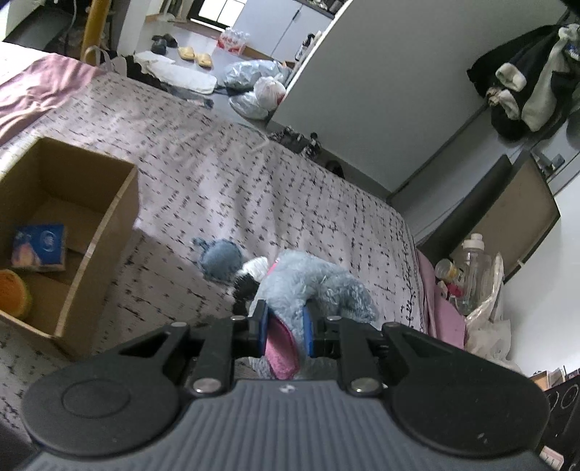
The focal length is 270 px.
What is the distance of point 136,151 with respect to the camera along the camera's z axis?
14.51 inches

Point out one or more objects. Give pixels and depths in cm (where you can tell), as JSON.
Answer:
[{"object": "box", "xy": [98, 231], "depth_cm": 18.4}, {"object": "plush", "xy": [311, 287], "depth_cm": 14.6}, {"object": "bed", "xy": [254, 174], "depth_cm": 48.4}, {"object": "blue carton", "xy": [38, 248]}]

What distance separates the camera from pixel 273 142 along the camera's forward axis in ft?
1.825

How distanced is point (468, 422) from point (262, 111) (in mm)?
1569

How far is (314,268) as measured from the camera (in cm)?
15.7

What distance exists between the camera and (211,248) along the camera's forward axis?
333 millimetres

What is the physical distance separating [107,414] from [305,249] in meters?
0.406

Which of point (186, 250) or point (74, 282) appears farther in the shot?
point (186, 250)

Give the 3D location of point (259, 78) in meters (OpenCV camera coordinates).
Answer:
(-0.159, -0.973, 1.380)

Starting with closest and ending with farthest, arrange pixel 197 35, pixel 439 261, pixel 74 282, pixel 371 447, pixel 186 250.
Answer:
pixel 371 447, pixel 74 282, pixel 186 250, pixel 439 261, pixel 197 35

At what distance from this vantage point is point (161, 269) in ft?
0.973

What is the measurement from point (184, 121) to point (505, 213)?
849 mm

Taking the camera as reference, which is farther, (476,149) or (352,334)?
(476,149)

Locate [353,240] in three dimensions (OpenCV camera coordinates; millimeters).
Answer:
(128, -3, 505)

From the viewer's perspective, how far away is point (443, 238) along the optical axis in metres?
0.654

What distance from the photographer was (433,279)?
0.572 meters

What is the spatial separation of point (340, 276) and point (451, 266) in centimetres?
64.7

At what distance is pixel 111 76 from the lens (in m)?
0.434
